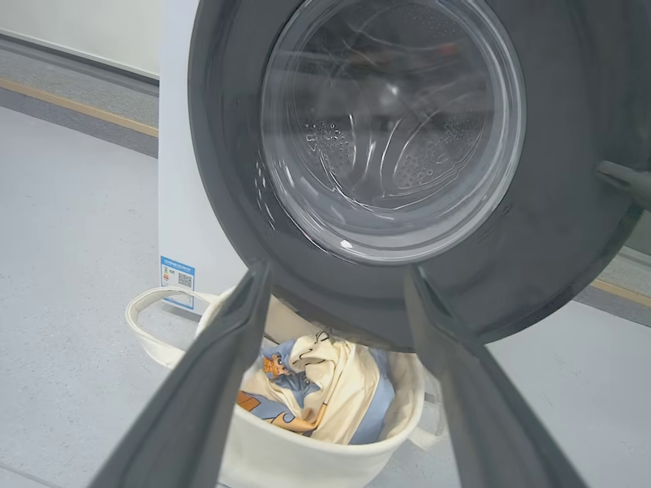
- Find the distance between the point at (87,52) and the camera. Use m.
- Approx. 1.344 meters.
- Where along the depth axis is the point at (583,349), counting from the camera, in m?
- Approx. 0.950 meters.
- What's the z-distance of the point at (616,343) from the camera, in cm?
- Approx. 102.2 centimeters.
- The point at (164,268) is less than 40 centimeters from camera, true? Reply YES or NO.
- NO.
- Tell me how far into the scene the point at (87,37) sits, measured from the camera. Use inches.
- Approx. 51.7 inches.
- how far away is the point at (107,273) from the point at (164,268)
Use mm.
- Approx. 221 millimeters.
